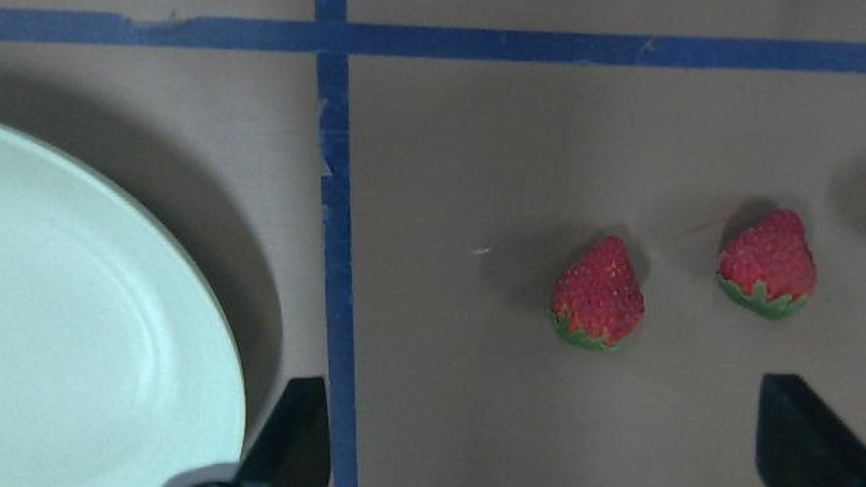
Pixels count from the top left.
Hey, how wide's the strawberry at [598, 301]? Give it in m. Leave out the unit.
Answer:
0.033
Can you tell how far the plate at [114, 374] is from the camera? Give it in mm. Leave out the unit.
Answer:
259
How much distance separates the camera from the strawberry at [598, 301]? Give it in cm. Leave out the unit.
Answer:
23.5
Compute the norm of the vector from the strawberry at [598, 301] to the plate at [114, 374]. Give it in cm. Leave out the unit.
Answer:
17.5
